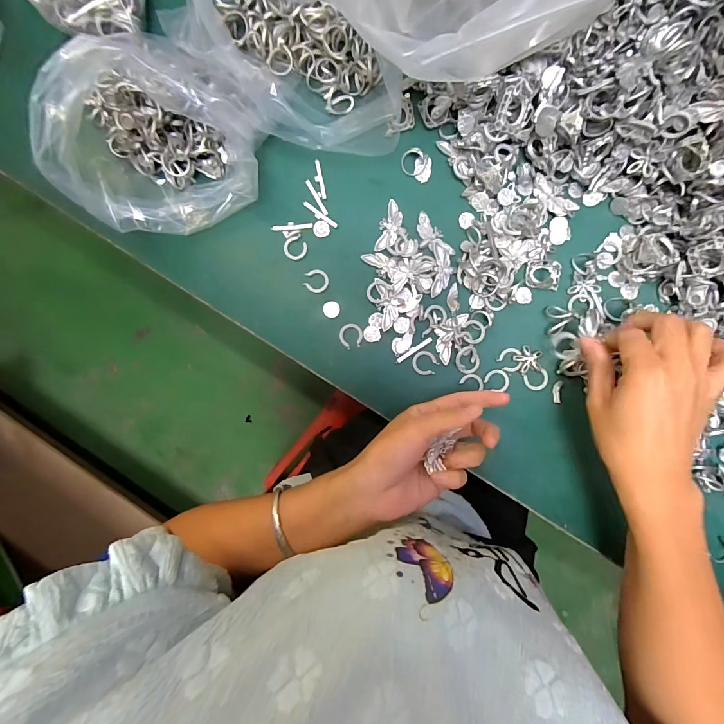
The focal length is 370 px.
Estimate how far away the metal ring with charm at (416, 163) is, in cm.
33.7
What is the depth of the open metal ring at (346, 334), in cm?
34.0
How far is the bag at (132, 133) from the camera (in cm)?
29.4
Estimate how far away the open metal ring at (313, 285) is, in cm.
34.0
